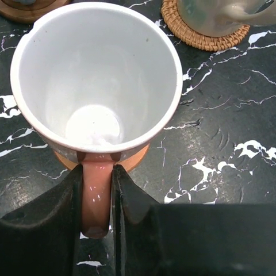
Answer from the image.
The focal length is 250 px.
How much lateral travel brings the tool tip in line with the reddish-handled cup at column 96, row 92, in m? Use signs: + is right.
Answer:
-0.001
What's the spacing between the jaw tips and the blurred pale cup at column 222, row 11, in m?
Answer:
0.176
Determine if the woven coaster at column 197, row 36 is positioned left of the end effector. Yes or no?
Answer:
No.
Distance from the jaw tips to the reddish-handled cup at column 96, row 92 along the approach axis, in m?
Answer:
0.050
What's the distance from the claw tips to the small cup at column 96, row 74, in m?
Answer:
0.060
